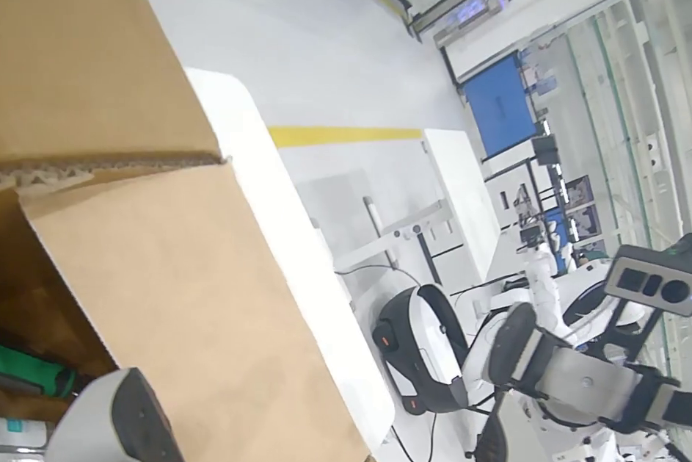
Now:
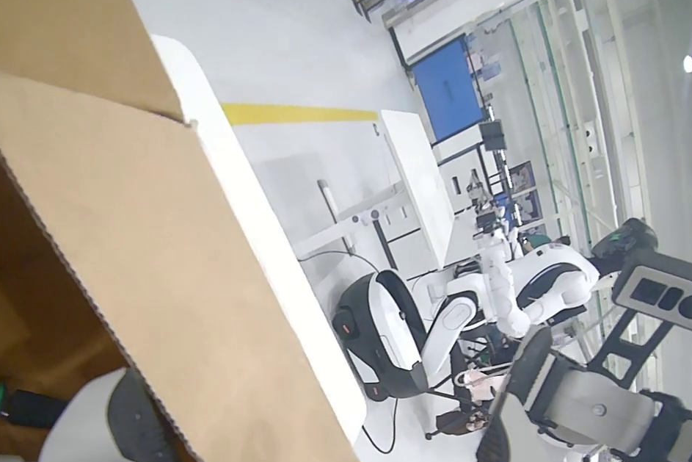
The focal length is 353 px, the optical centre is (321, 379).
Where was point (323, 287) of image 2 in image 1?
[364, 300]
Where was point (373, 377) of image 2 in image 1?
[412, 391]
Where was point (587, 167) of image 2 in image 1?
[649, 181]
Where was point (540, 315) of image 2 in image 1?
[588, 332]
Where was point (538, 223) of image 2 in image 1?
[597, 239]
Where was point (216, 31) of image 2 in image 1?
[271, 60]
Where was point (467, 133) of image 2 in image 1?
[519, 148]
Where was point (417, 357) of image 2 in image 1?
[457, 371]
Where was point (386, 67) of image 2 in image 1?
[436, 86]
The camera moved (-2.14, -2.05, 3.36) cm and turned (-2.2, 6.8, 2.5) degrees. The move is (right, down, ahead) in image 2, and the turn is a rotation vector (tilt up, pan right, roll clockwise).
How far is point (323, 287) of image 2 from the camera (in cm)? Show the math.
In image 1: (364, 300)
Lens distortion: small
With the camera's turn undone = (364, 300) rotated by (2.2, -6.8, -2.5) degrees = (318, 285)
Parallax in x = 318 - 323 = -5 px, too small to triangulate
Depth by eye: about 191.6 cm
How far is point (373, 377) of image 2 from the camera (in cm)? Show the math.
In image 1: (412, 391)
Lens distortion: small
With the camera's turn undone = (412, 391) rotated by (2.2, -6.8, -2.5) degrees = (369, 374)
Parallax in x = 369 - 373 = -4 px, too small to triangulate
Depth by eye: about 198.0 cm
